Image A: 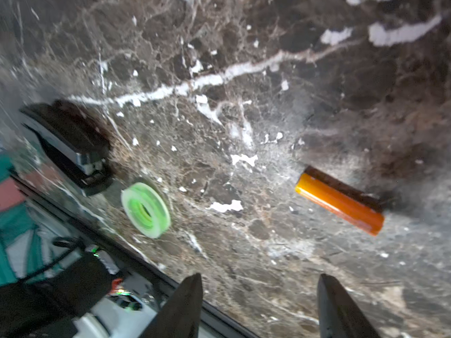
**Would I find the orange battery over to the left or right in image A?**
right

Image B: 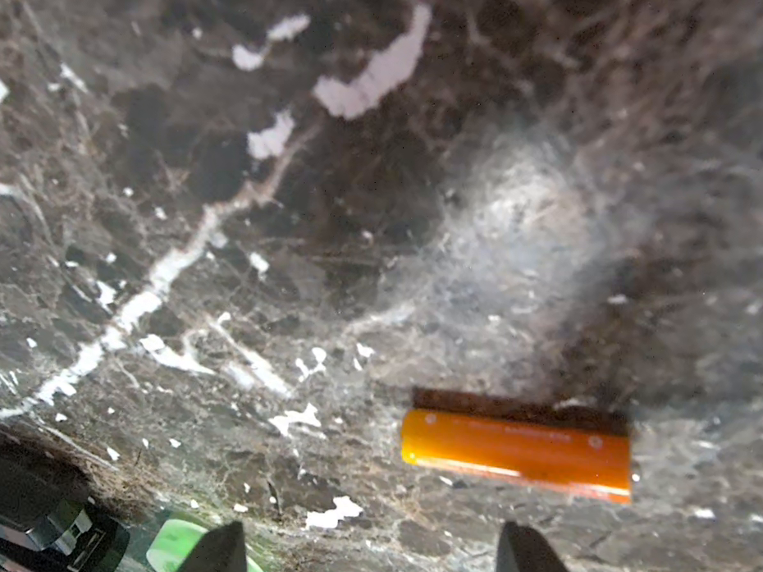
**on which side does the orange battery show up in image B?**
right

